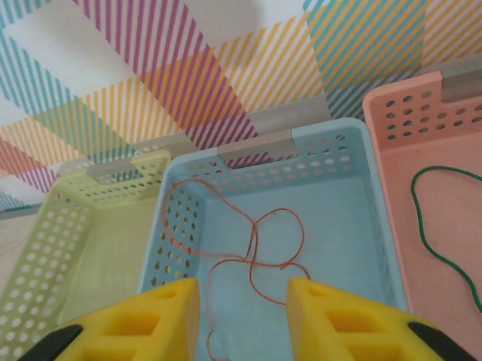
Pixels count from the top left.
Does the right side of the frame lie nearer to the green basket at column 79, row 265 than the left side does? No.
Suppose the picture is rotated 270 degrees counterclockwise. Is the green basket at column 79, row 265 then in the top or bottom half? Top.
